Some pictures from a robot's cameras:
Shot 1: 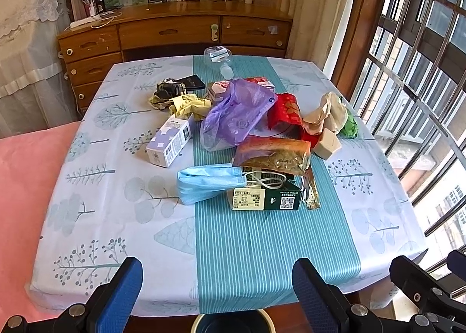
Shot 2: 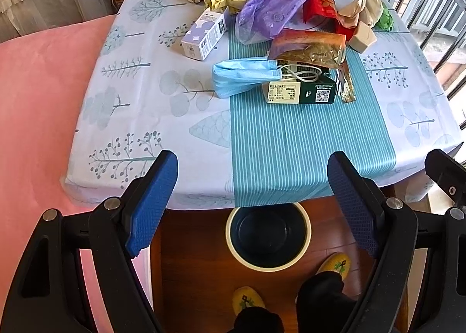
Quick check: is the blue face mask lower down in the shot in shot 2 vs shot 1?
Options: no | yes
no
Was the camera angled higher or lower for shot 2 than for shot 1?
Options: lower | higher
lower
